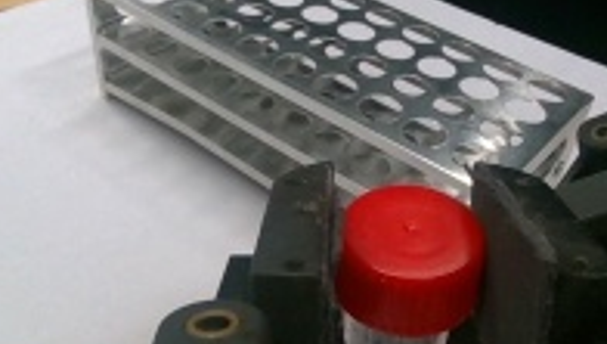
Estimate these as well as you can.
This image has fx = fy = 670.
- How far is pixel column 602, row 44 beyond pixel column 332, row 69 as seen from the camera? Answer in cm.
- 72.3 centimetres
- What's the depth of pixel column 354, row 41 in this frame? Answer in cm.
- 32.6 centimetres
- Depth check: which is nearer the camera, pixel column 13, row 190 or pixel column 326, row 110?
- Pixel column 326, row 110
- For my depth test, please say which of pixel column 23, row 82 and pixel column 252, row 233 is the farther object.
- Pixel column 23, row 82
